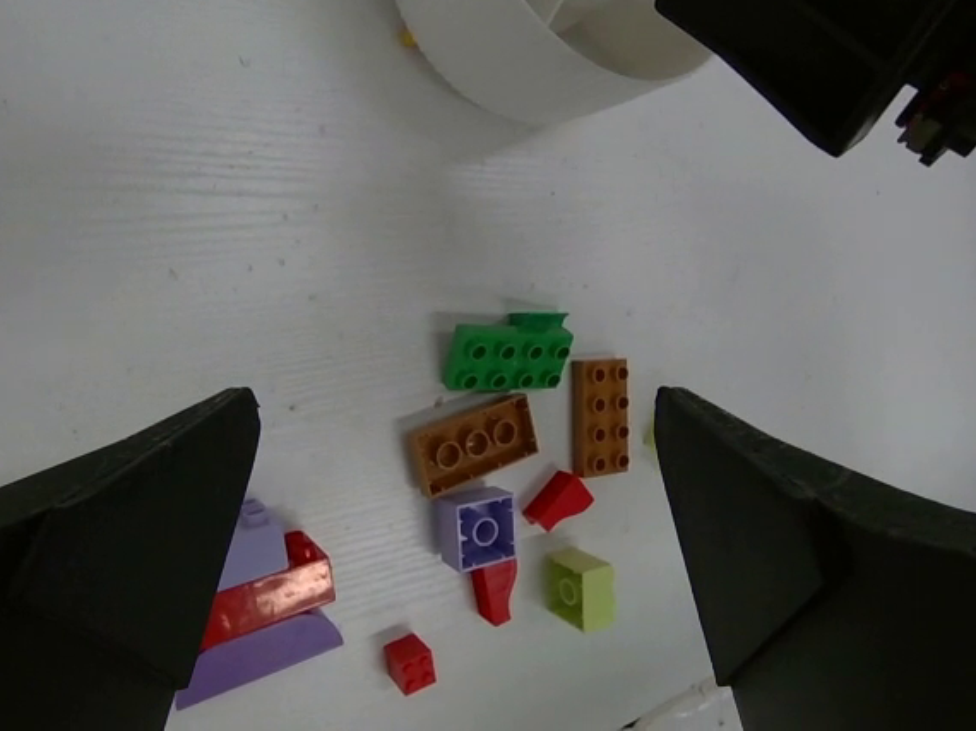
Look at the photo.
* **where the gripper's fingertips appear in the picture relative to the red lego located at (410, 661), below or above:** above
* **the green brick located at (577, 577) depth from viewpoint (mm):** 338
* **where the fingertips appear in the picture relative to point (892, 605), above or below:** above
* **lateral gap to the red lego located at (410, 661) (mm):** left: 25
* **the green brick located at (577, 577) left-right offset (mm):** right: 57
